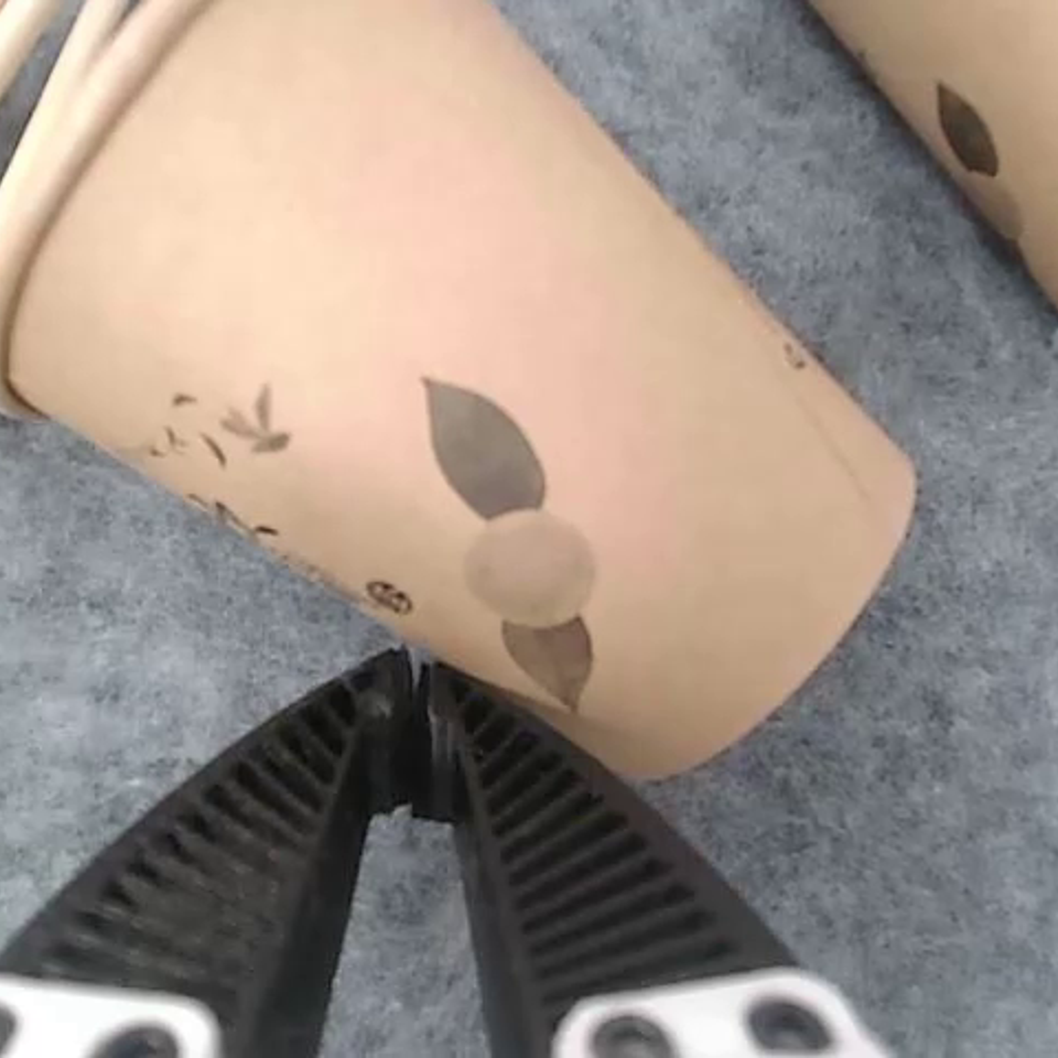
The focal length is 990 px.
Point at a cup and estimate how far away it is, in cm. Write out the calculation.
Location: (441, 400)
Opposite edges: (73, 106), (883, 576)
Apparent size = √((883 - 73)² + (576 - 106)²) = 936 px
Real size ≈ 9.7 cm
Depth = focal length · real size / apparent size = 990 · 9.7 / 936 = 10.3 cm
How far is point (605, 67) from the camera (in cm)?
17.2
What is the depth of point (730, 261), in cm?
17.0
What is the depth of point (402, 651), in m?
0.13
